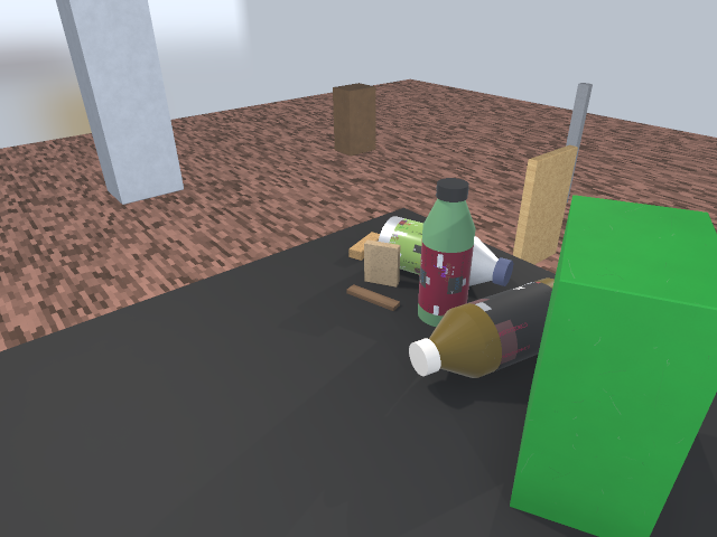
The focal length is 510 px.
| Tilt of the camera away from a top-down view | 60° |
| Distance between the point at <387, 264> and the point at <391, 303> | 5.1 centimeters |
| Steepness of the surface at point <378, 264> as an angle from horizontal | 90° |
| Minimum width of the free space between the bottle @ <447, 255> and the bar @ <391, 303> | 2.1 centimeters |
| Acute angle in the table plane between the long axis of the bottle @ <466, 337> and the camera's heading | 63° |
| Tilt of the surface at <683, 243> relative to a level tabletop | 0° |
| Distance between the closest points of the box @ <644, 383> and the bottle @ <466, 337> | 1.6 centimeters |
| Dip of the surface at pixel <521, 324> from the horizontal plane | 48° |
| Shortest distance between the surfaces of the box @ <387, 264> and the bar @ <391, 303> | 1.9 centimeters |
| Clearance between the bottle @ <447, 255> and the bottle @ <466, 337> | 2.6 centimeters |
